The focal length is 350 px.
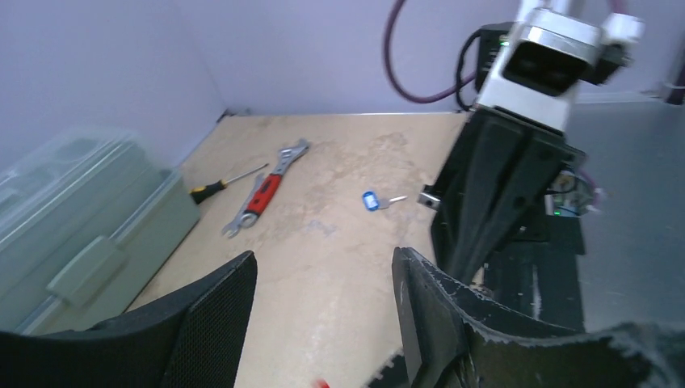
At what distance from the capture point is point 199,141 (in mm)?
944

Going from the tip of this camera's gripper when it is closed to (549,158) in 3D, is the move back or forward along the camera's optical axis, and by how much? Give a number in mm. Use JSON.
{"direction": "forward", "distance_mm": 67}

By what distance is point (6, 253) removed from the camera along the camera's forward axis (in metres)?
0.421

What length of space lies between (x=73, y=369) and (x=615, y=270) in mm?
540

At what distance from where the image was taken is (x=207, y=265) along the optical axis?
0.595 m

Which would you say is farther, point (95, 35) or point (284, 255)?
point (95, 35)

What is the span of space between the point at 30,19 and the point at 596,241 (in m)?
0.945

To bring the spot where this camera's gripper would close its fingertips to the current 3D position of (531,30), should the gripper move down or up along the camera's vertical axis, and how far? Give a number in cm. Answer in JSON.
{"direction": "up", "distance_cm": 11.9}

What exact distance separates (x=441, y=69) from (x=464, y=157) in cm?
56.6

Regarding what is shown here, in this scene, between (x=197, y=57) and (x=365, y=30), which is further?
(x=197, y=57)

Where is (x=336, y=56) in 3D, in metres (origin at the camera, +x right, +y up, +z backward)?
(-0.024, 0.319, -0.802)

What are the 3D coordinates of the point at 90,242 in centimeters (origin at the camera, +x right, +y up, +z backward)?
(-37.2, -6.9, -50.1)

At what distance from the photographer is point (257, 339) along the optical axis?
1.572 feet

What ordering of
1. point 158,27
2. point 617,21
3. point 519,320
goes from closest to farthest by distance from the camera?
point 519,320
point 617,21
point 158,27

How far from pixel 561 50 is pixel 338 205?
468 millimetres

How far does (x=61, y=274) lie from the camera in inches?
17.81

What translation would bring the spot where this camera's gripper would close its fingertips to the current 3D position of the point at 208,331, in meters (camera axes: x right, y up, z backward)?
(-0.031, -0.013, 0.053)

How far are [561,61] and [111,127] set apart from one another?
2.648 feet

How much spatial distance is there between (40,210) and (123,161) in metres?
0.126

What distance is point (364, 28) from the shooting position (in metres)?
0.733

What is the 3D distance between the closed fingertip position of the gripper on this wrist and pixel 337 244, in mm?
422

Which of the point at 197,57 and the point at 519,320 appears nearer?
the point at 519,320

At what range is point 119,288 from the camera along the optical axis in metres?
0.540

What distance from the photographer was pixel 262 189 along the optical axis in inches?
27.04

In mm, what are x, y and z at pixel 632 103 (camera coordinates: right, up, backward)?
(533, 171, -642)

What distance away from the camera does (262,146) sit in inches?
32.59

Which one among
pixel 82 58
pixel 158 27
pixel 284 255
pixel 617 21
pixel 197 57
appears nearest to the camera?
pixel 617 21
